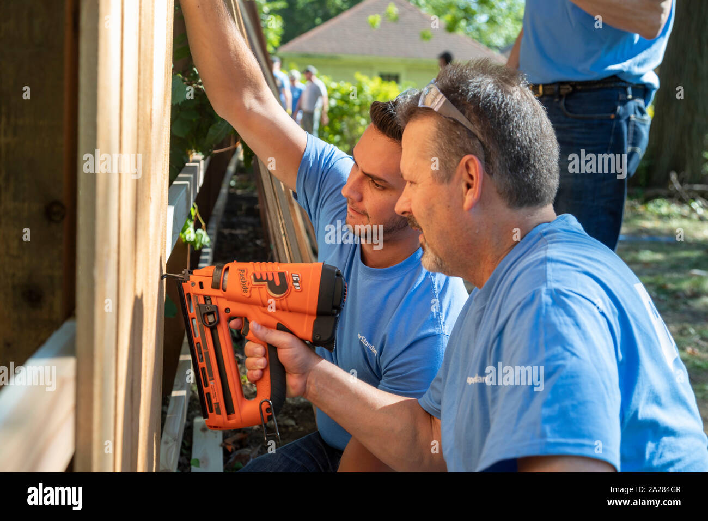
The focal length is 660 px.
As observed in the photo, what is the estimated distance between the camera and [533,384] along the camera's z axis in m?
1.21

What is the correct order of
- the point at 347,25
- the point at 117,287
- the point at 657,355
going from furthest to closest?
the point at 347,25 > the point at 657,355 > the point at 117,287

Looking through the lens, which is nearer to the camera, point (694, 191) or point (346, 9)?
point (694, 191)

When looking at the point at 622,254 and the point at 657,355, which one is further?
the point at 622,254

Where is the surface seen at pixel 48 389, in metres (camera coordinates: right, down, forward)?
(-0.45, 0.19, 0.96)

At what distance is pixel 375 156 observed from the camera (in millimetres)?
2285

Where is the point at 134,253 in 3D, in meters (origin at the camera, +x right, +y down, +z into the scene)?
(-0.42, -0.01, 1.27)

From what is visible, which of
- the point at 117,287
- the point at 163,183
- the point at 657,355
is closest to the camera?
the point at 117,287

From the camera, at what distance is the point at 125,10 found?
3.57 feet

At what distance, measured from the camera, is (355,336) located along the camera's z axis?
2322 millimetres

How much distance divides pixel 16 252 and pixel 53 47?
418 millimetres

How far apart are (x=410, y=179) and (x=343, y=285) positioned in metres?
0.43

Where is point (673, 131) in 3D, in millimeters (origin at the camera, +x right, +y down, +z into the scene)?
(5514, -2220, 11312)

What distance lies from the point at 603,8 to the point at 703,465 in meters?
2.04

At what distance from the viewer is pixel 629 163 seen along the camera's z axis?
330cm

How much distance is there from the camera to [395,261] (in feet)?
7.72

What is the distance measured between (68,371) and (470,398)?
33.2 inches

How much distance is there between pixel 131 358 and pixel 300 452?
1308 mm

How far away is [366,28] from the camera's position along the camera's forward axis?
36.9 meters

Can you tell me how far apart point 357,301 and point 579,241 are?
0.97 m

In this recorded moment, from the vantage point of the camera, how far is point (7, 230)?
134 cm

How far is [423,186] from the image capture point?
1.69 metres

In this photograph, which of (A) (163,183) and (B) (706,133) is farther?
(B) (706,133)
